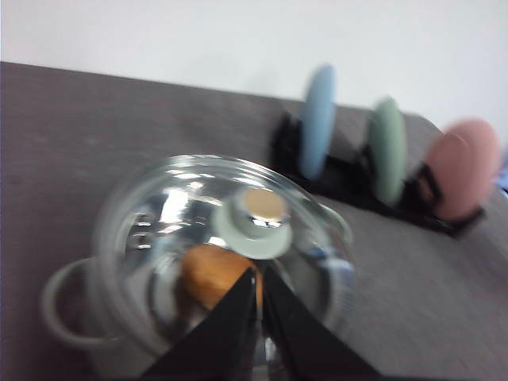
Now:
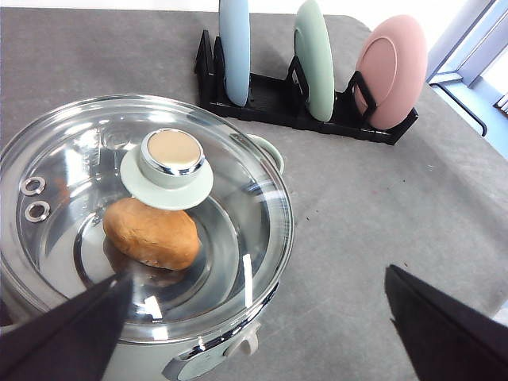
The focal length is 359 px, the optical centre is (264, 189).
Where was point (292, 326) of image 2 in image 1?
out of view
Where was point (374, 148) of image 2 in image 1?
[435, 237]
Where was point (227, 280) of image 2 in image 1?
hidden
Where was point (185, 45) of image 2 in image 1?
[266, 123]
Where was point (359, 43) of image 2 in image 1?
[426, 138]
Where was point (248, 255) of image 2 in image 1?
hidden
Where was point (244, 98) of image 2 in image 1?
[315, 174]
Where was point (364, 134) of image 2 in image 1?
[426, 223]
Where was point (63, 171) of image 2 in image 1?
[160, 212]
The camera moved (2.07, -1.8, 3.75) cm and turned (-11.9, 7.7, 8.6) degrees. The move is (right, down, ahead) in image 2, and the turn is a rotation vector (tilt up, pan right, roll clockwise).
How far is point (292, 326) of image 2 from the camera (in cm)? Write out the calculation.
In image 1: out of view, so can't triangulate
Depth ≈ 42.7 cm
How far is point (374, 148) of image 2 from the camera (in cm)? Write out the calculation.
In image 1: (435, 237)
Lens distortion: small
Corrected for the turn = (435, 237) rotated by (11.9, -7.7, -8.6) degrees = (379, 140)
Disparity in y = 140 - 148 = -8 px, too small to triangulate
Depth ≈ 71.7 cm
